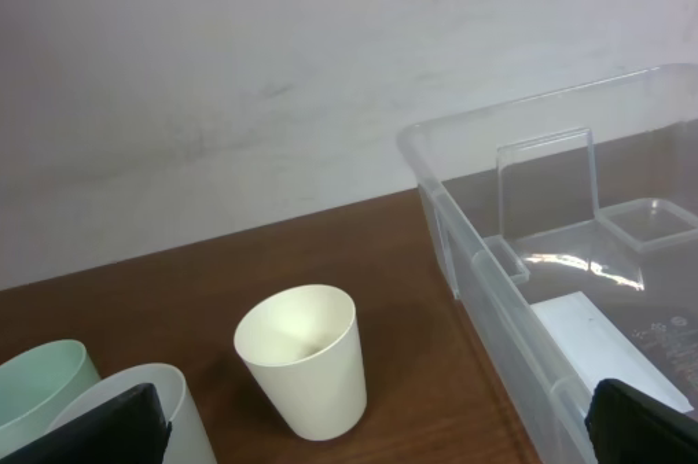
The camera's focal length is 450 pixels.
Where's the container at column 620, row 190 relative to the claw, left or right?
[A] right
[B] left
[A]

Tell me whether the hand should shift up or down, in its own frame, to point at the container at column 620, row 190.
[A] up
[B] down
[B]

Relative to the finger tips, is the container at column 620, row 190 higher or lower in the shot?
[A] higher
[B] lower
[A]

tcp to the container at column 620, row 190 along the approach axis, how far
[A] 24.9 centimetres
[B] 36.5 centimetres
[B]

